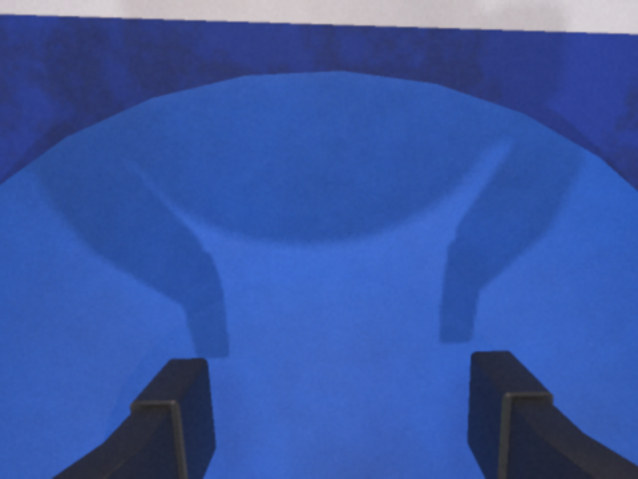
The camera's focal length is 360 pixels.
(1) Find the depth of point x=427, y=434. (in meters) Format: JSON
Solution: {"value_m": 0.122}
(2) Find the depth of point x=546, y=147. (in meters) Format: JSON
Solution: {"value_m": 0.089}
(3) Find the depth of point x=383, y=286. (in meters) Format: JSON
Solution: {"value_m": 0.112}
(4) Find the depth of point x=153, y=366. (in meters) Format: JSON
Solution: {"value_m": 0.117}
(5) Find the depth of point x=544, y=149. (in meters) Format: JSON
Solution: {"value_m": 0.090}
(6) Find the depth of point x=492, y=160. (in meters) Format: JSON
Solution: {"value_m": 0.092}
